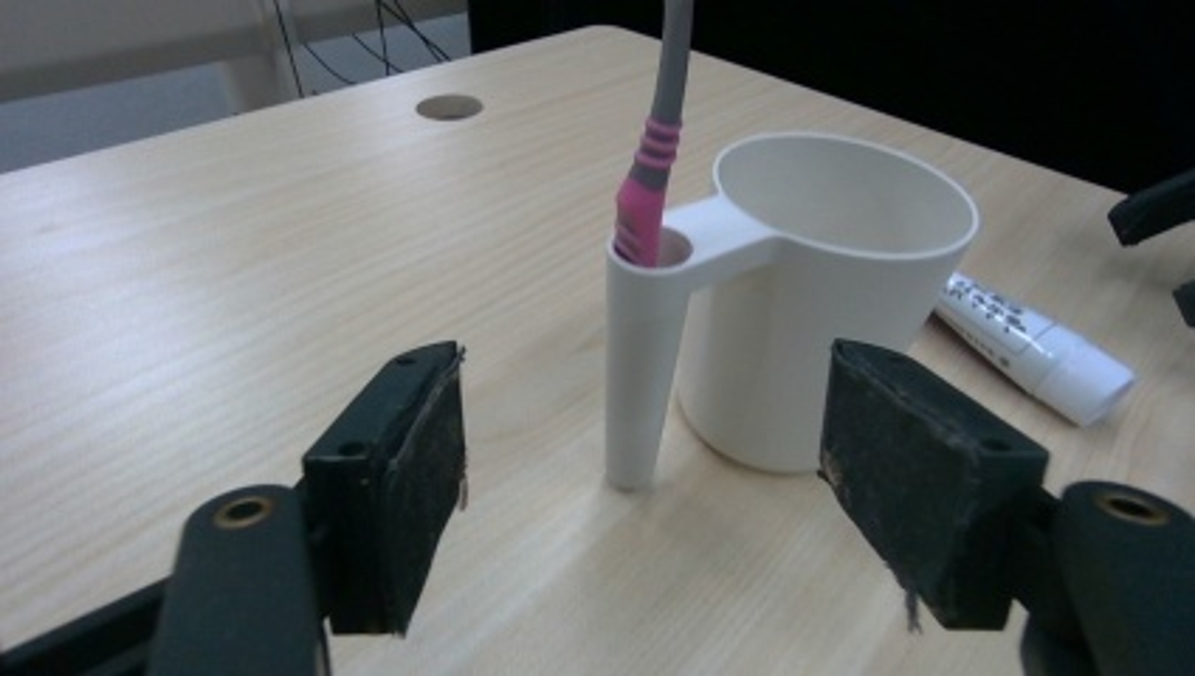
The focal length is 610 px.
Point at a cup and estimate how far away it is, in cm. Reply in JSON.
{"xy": [810, 257], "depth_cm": 15.4}
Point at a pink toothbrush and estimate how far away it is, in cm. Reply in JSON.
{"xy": [644, 187], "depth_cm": 13.3}
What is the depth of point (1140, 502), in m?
0.06
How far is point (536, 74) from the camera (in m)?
0.51
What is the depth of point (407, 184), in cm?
36.2
